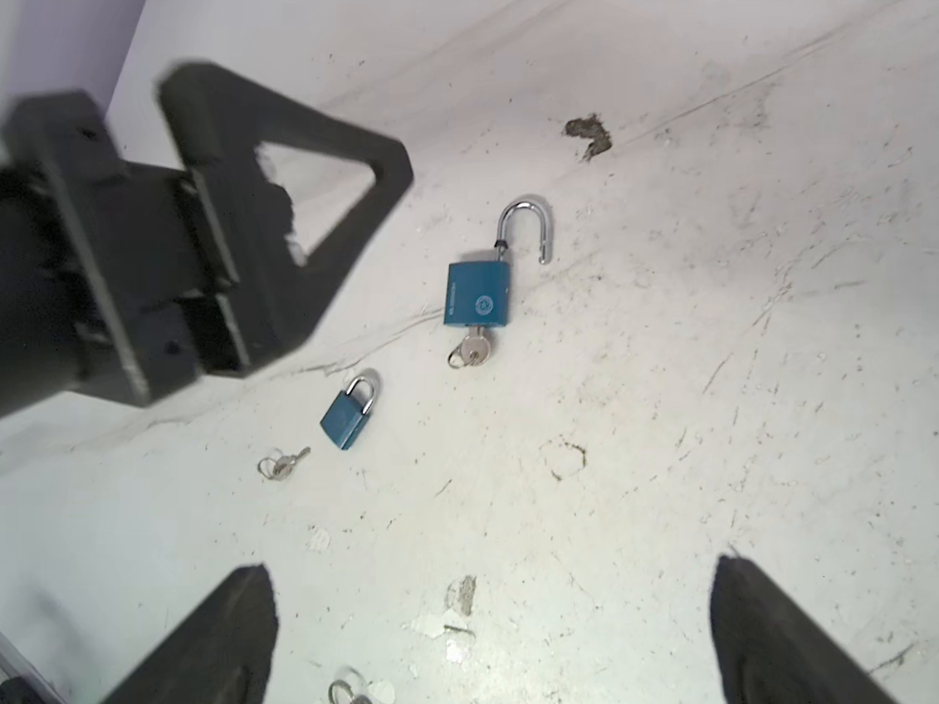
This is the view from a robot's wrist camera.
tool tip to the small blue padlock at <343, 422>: 10 inches
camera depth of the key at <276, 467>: 14 inches
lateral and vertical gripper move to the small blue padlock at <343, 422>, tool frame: Left by 3 inches, down by 6 inches
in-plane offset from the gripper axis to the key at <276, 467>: Left by 5 inches, down by 7 inches
